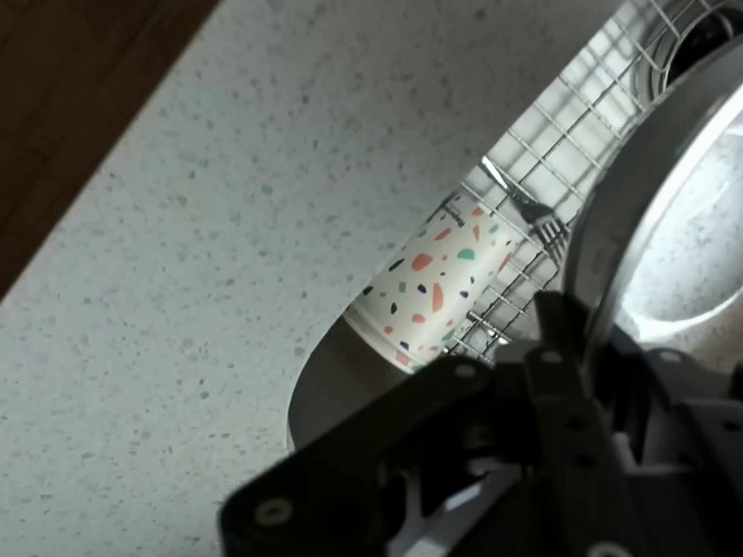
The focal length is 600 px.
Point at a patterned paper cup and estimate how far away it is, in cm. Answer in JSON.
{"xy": [409, 309], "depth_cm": 40.5}
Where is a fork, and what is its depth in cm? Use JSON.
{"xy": [539, 216], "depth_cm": 48.4}
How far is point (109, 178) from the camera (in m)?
0.198
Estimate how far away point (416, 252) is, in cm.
41.5
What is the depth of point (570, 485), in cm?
8.2
